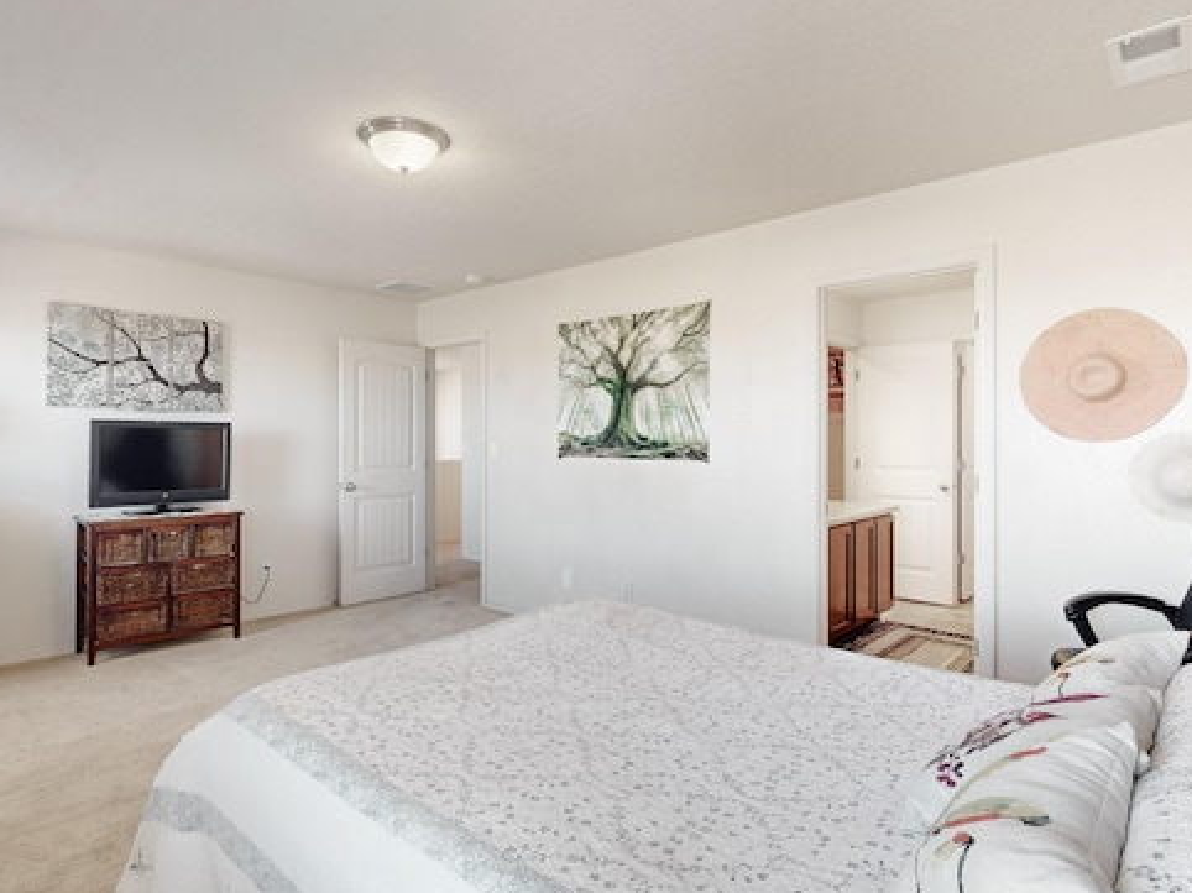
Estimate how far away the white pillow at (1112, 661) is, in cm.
144.7
